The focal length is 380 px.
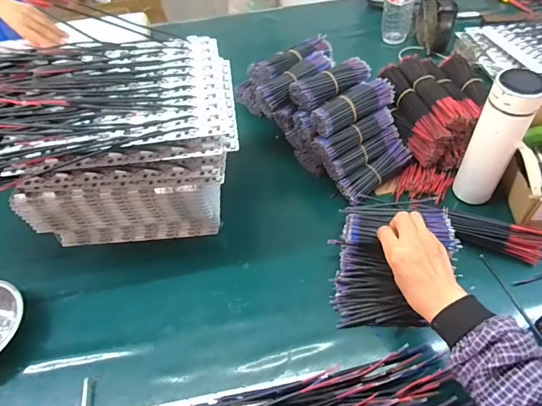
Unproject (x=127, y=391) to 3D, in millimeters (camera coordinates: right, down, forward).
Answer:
(-174, 231, 486)

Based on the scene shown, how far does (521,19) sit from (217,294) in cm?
97.5

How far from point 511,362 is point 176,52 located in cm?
52.8

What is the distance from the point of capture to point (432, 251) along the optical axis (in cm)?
43.9

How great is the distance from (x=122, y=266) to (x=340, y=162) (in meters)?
0.382

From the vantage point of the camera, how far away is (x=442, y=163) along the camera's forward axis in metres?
0.636

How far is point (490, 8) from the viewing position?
0.993 metres

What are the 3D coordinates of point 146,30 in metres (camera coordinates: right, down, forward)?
(-0.296, -0.417, 0.928)

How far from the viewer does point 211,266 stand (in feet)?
1.960

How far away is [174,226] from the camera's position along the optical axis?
61.2 centimetres

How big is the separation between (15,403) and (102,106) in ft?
1.206

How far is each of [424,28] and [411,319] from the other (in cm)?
69.8

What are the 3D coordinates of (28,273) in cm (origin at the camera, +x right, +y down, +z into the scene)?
(-37.0, 10.8, 61.6)

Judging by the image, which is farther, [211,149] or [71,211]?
[71,211]

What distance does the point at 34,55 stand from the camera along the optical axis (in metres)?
0.519

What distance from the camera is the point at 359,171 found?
62.6 cm

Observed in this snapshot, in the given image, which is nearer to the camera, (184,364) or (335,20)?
(184,364)

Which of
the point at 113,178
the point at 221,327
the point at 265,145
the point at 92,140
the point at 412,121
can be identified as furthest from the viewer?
the point at 265,145

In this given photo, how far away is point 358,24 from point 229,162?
1.800ft

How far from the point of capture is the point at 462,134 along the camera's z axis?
2.006 feet

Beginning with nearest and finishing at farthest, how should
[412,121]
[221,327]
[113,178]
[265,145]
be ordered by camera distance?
[113,178] < [221,327] < [412,121] < [265,145]

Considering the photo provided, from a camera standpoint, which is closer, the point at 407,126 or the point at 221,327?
the point at 221,327

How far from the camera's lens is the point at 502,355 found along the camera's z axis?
341 mm
